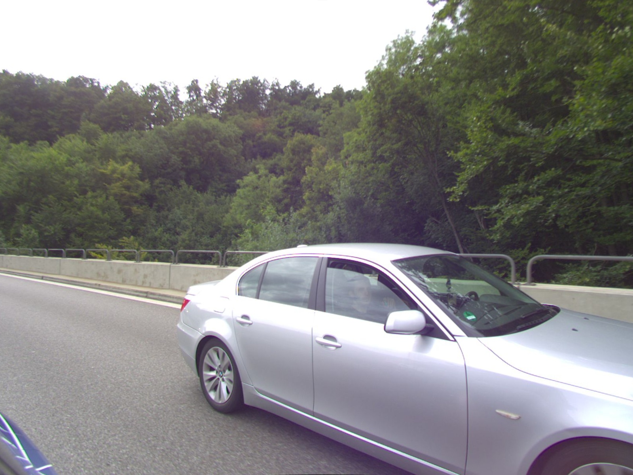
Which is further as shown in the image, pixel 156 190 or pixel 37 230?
pixel 156 190

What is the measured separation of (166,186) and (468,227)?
64266 mm

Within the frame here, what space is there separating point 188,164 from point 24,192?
28281 millimetres

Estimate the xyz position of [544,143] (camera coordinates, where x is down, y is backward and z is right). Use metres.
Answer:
(-2.15, -9.20, 5.39)

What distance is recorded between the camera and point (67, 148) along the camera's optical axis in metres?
70.5

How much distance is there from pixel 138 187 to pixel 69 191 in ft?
37.2

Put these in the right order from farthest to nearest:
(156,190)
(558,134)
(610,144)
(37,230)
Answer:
(156,190) > (37,230) > (558,134) > (610,144)

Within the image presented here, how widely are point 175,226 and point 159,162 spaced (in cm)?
2569

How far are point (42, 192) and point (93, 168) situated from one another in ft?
24.4

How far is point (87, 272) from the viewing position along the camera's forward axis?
15629 millimetres

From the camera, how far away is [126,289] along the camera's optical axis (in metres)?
11.9

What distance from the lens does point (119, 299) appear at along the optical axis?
35.3ft

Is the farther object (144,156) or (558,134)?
(144,156)

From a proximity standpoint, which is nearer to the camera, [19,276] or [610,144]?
[610,144]

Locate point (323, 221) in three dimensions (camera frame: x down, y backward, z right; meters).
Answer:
(-0.84, -20.75, 0.40)

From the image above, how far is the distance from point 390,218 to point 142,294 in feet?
51.7

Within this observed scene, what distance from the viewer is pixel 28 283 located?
15.5 meters

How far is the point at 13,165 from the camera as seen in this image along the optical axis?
197 ft

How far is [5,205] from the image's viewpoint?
52.2m

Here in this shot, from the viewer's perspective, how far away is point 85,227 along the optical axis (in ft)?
171

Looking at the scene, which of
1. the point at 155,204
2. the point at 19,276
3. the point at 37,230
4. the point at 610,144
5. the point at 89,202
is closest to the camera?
the point at 610,144

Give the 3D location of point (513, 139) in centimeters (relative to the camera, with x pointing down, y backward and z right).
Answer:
(-216, -882, 447)

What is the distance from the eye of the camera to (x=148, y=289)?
11361 millimetres
